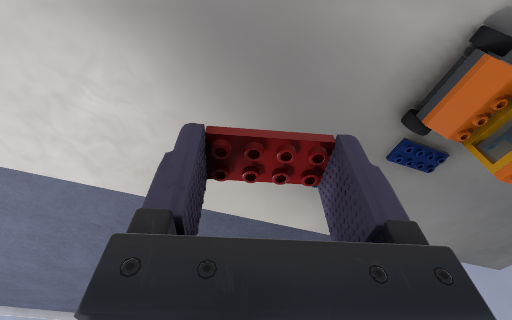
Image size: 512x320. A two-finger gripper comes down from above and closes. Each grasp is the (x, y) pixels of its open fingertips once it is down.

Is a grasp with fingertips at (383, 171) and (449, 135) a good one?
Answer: No

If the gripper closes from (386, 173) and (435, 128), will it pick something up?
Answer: No

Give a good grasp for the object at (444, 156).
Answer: [[378, 156], [451, 158]]

